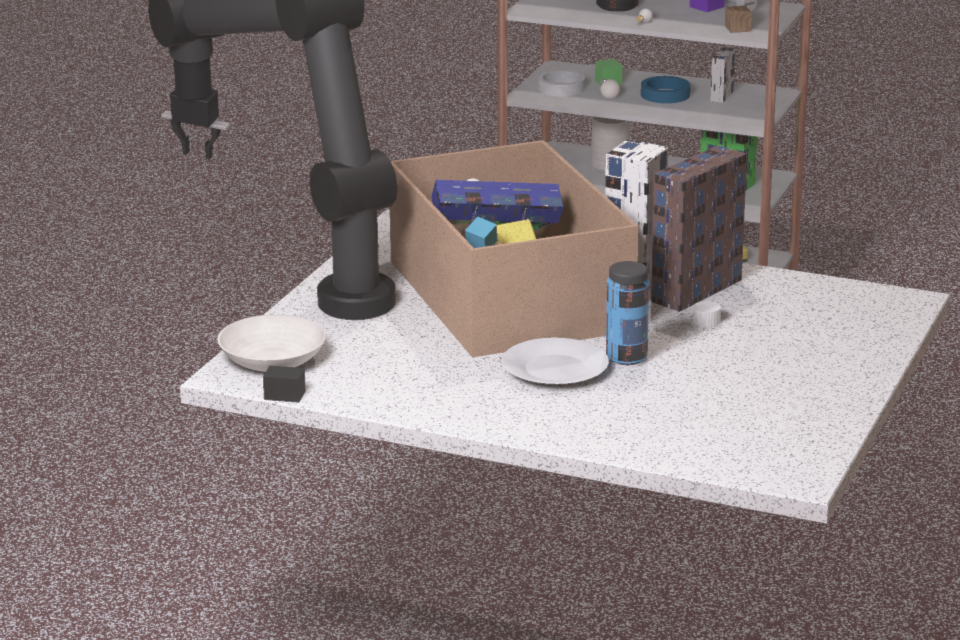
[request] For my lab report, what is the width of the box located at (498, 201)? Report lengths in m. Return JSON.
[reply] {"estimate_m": 0.06}
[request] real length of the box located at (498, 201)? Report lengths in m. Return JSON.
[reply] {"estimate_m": 0.20}
